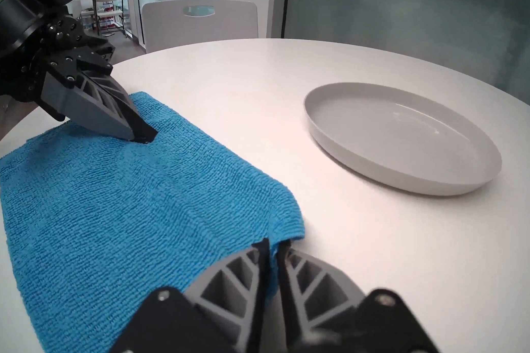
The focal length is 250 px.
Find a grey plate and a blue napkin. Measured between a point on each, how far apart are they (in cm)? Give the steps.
Grey plate: pixel (396, 136), depth ≈ 23.3 cm
Blue napkin: pixel (109, 219), depth ≈ 12.6 cm
Offset in the image plane ≈ 21.5 cm
Depth offset = 23.3 − 12.6 = 10.7 cm
Distance = √(offset in the image plane² + depth offset²) = √(21.5² + 10.7²) = 24.0 cm
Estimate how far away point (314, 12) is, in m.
0.98
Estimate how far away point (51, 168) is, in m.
0.15
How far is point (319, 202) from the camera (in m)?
0.16
